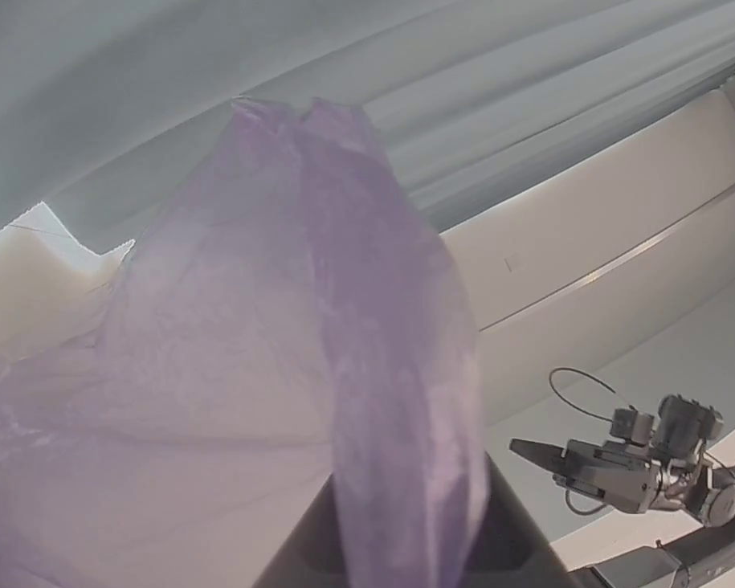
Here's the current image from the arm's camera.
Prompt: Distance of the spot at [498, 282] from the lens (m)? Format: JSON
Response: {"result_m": 2.21}

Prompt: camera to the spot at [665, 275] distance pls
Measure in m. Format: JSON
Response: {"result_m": 2.04}

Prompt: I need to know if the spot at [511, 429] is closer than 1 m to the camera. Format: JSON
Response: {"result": false}

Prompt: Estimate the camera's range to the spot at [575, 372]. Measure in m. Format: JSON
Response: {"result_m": 2.19}

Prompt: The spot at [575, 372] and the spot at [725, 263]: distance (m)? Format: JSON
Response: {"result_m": 1.14}

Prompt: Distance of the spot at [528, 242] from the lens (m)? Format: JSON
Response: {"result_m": 2.16}

